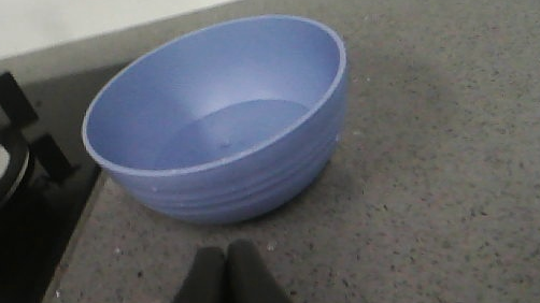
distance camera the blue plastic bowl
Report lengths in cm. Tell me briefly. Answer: 34.8cm from the camera.
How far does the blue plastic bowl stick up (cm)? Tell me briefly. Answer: It stands 7.4cm high.
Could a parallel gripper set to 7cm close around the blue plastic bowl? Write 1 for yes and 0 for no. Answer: 0
